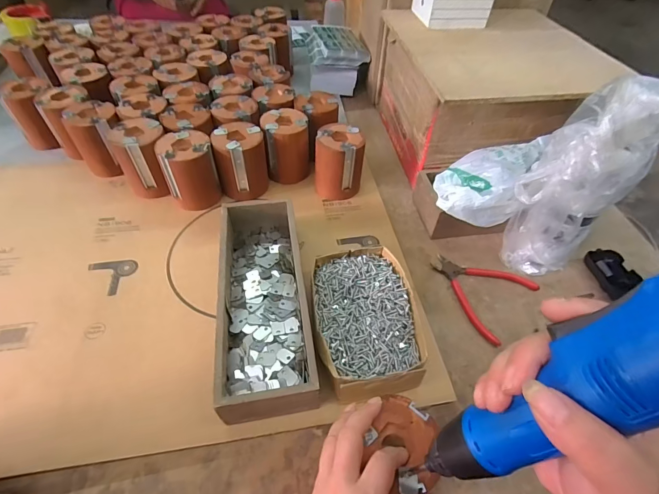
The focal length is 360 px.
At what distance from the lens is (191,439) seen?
0.38 m

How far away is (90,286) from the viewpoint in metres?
0.48

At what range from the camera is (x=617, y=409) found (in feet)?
0.46

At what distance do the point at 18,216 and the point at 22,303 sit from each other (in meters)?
0.18

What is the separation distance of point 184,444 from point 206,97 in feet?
1.78

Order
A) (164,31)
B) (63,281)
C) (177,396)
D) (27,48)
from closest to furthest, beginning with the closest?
1. (177,396)
2. (63,281)
3. (27,48)
4. (164,31)

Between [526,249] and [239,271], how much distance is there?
41.9 cm

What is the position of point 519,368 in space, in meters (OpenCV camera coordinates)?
(0.095, 0.061, 0.176)

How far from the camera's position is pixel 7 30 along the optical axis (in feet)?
3.09

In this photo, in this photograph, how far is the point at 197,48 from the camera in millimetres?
763

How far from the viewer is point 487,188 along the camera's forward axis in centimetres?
49.9

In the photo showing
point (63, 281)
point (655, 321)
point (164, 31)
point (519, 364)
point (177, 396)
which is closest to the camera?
point (655, 321)

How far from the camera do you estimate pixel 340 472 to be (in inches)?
10.11

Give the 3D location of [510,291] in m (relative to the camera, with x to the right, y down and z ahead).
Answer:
(0.263, 0.065, 0.512)

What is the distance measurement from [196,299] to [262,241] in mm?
121

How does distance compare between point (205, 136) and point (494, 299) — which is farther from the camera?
point (205, 136)

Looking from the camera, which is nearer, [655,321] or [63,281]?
[655,321]

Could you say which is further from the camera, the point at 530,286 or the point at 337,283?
the point at 530,286

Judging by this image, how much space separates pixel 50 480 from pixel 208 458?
0.485 ft

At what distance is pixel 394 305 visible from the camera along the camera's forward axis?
1.392ft

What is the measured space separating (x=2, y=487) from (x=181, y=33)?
0.84 metres

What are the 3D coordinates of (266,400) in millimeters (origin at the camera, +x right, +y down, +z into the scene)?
(-60, 147, 337)

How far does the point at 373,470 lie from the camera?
0.25 m
